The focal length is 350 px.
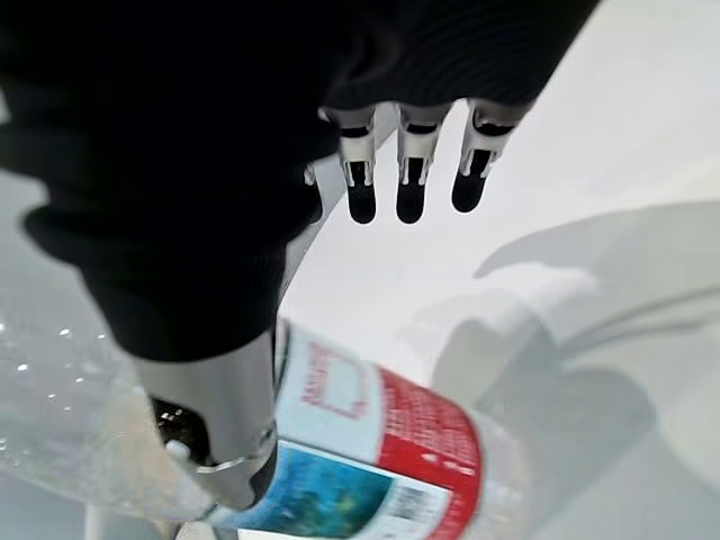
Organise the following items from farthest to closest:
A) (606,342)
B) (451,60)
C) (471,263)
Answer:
(471,263)
(606,342)
(451,60)

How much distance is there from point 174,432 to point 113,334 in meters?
0.026

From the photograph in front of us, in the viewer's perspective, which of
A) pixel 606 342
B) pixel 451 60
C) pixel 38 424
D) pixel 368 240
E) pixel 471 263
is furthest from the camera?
pixel 368 240

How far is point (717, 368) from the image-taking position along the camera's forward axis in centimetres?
13.1

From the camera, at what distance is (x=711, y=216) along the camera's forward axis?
0.155 metres

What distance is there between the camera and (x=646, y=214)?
0.179 metres

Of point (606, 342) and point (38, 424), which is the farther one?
point (606, 342)

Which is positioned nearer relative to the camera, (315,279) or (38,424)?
(38,424)

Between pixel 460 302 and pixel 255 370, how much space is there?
8.03 inches

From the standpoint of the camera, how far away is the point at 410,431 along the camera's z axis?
120 mm

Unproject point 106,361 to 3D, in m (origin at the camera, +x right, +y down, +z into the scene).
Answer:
(-0.057, 0.018, 0.084)

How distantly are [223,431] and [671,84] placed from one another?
28.8 centimetres

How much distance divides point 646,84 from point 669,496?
229 mm

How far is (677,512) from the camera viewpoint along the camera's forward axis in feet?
0.395

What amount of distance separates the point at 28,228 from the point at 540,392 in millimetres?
203

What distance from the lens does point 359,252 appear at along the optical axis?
0.417 meters

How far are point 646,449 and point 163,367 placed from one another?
173mm

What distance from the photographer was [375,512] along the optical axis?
115 millimetres

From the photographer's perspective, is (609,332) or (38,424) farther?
(609,332)

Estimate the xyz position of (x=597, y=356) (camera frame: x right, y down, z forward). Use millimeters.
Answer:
(118, 32, 166)

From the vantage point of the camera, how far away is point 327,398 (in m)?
0.108

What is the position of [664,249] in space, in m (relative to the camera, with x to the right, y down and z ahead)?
(0.149, -0.018, 0.165)

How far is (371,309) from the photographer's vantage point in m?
0.337
